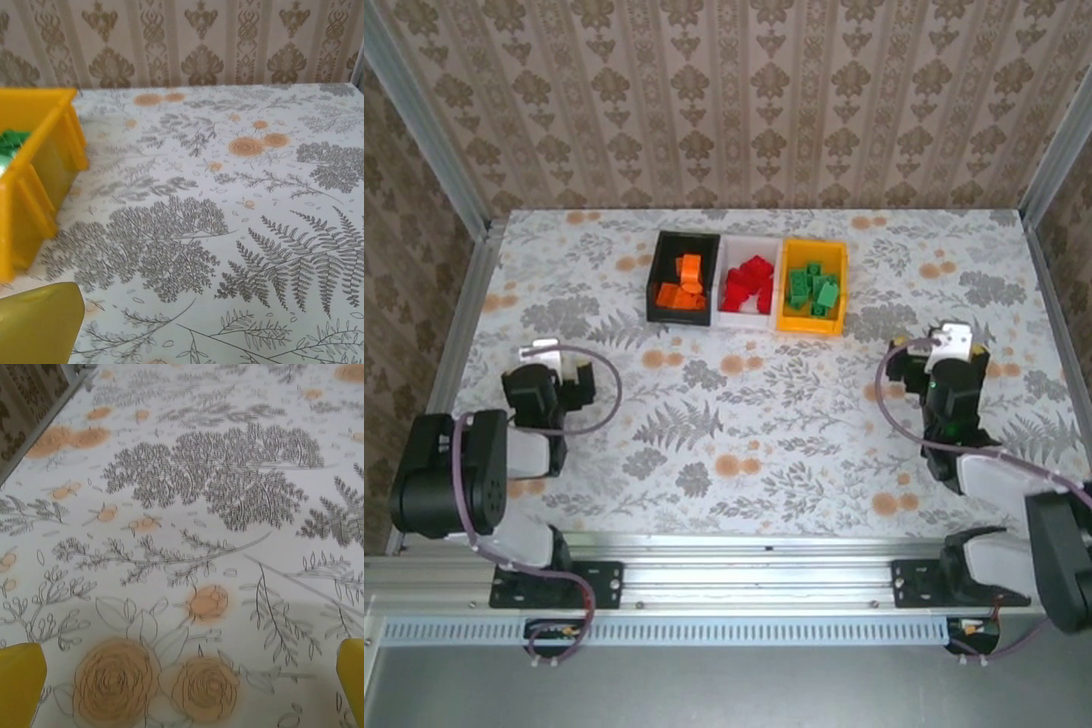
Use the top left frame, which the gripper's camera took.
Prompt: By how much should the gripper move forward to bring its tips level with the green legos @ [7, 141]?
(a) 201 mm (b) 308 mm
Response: (a)

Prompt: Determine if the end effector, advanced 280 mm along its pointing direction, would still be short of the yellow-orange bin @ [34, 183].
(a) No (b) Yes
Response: (a)

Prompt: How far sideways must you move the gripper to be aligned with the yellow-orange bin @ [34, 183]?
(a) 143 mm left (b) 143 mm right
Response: (a)

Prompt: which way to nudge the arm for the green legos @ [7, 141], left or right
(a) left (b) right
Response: (a)

